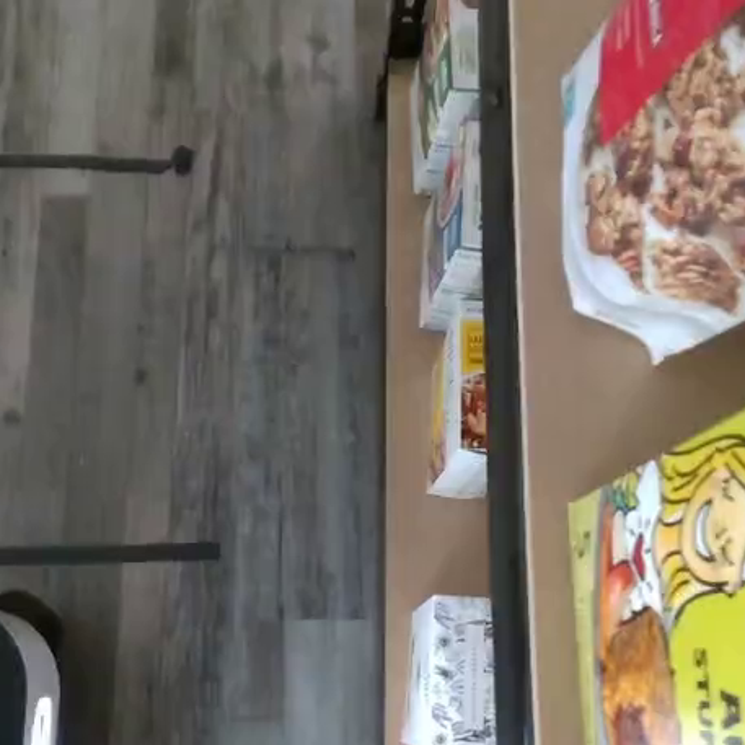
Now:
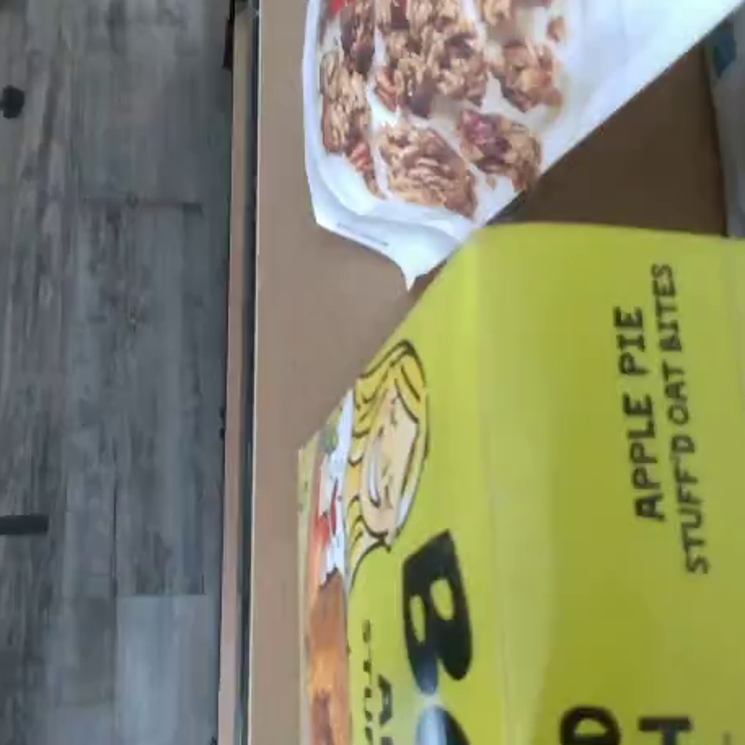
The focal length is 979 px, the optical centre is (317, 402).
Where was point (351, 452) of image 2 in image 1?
[662, 514]
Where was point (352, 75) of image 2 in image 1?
[626, 196]
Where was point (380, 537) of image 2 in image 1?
[717, 585]
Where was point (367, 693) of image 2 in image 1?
[704, 705]
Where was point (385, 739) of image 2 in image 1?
[732, 738]
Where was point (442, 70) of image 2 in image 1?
[724, 204]
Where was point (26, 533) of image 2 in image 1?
[201, 559]
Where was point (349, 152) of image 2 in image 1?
[617, 255]
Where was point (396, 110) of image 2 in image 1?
[673, 228]
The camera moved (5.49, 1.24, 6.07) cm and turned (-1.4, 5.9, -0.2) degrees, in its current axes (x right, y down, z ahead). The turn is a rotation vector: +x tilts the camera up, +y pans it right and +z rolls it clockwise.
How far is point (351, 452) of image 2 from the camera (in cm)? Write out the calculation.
Same point in image 1: (662, 514)
Lens distortion: small
With the camera's turn undone = (662, 514) rotated by (1.4, -5.9, 0.2) degrees = (551, 488)
Shift in x = 551 - 351 = 200 px
Pixels from centre = 551 - 317 = 234 px
Depth = (focal length * move right - pixels from centre * move ahead) / shift = (979 * 5.49 - 234 * 6.07) / 200 = (5374.71 - 1420.38) / 200 = 3954.33 / 200 = 19.8 cm
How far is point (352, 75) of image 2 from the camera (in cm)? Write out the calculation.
Same point in image 1: (626, 196)
Lens distortion: small
With the camera's turn undone = (626, 196) rotated by (1.4, -5.9, 0.2) degrees = (520, 178)
Shift in x = 520 - 352 = 168 px
Pixels from centre = 520 - 317 = 203 px
Depth = (focal length * move right - pixels from centre * move ahead) / shift = (979 * 5.49 - 203 * 6.07) / 168 = (5374.71 - 1232.21) / 168 = 4142.5 / 168 = 24.7 cm
